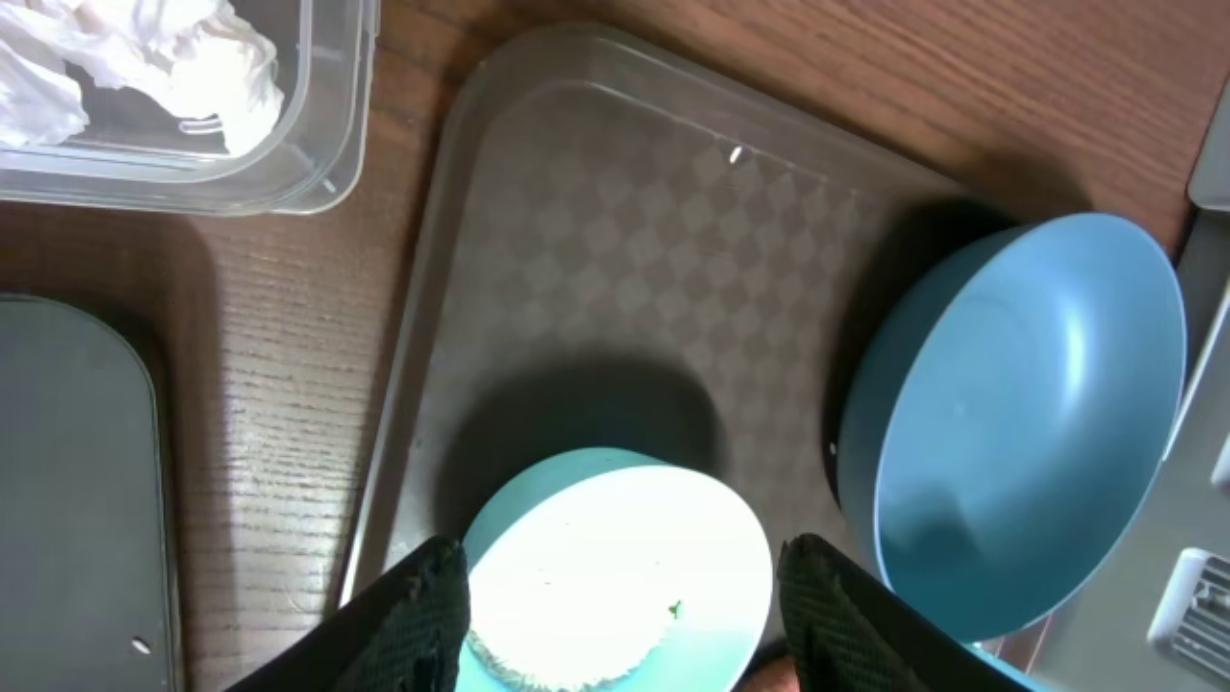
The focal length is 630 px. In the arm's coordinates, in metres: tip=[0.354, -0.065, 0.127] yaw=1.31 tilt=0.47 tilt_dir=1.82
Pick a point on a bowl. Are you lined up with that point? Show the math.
Bowl: at (1019, 385)
Going straight down, the gripper lands at: (458, 363)
Error right in the image ~ 0.290 m
Error up in the image ~ -0.039 m
Image right, in the arm's axes = (cos(yaw), sin(yaw)) = (cos(1.31), sin(1.31)) = (0.258, 0.966)
Image up, in the arm's axes = (-sin(yaw), cos(yaw)) = (-0.966, 0.258)
Move = error right * image right + error up * image up = 0.290 * (0.258, 0.966) + (-0.039) * (-0.966, 0.258) = (0.112, 0.270) m
New position = tip + move = (0.354, -0.065) + (0.112, 0.270) = (0.466, 0.205) m
Distance to move = sqrt(0.112**2 + 0.270**2) = 0.292 m
Lined up (within 0.02 m)? 0.292 >= 0.02, so no
